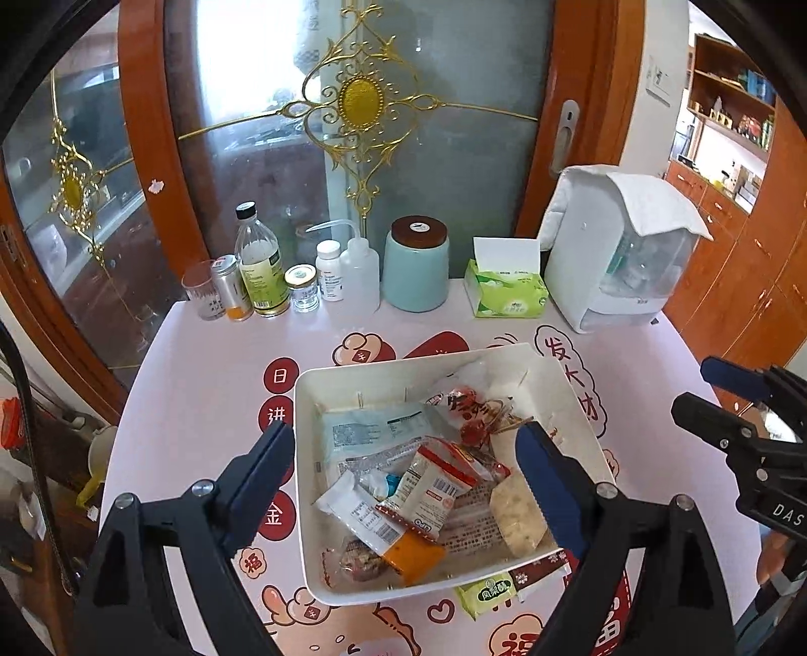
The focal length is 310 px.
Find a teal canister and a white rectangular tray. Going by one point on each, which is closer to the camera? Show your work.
Teal canister: pixel (416, 263), depth ≈ 44.8 cm
White rectangular tray: pixel (310, 454), depth ≈ 30.7 cm
Depths: 30.7 < 44.8
Closer to the camera: white rectangular tray
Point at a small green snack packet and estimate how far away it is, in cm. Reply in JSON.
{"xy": [487, 593], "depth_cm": 23.5}
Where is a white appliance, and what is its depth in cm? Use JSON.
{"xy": [621, 253], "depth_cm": 36.8}
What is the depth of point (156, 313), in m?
1.140
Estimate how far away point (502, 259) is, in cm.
49.2
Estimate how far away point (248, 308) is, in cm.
49.1
